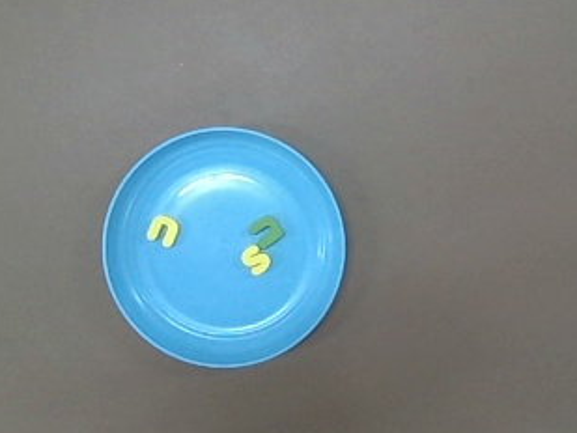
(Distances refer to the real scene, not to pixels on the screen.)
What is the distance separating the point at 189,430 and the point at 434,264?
25.4 centimetres

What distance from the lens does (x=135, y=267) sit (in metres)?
0.607

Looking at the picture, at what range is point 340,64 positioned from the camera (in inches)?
23.89

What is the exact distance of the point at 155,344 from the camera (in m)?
0.601

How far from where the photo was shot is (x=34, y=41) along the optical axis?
23.87 inches

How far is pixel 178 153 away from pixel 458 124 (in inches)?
9.34

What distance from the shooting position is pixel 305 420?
0.630m

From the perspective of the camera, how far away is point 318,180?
1.941 feet

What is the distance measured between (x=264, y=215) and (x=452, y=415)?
0.785 feet

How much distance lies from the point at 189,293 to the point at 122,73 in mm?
193

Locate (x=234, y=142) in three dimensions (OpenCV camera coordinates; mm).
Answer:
(-44, -61, 599)

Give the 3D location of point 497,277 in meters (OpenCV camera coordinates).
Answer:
(0.181, 0.052, 0.620)

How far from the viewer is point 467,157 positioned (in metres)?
0.612

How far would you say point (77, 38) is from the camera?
606 millimetres

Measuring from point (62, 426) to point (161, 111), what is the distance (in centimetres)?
28.2

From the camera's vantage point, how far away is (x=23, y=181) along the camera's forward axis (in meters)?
0.615

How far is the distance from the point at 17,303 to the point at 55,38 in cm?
22.5

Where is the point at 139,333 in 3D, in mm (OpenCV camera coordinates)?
(-121, 94, 598)
